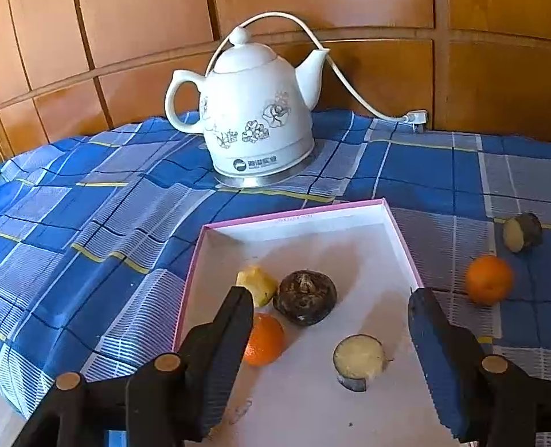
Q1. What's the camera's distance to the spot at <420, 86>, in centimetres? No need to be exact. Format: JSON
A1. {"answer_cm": 50}

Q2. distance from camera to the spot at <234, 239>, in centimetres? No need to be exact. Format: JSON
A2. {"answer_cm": 37}

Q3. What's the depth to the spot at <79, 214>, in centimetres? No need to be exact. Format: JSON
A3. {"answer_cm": 51}

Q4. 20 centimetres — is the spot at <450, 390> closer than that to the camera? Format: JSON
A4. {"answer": true}

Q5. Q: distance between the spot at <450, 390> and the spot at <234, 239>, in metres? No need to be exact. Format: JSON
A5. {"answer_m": 0.31}

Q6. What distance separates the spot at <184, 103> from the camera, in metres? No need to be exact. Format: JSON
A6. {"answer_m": 0.70}

